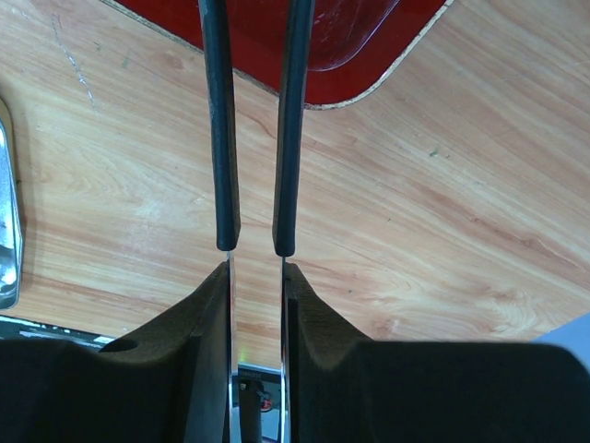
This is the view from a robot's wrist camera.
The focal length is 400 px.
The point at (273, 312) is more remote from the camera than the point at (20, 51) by 171 mm.
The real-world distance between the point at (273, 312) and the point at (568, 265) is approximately 233 mm.
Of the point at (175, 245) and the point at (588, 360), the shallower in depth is the point at (175, 245).
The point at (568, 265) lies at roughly 314 mm from the camera.
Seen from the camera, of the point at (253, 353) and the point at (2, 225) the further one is the point at (253, 353).
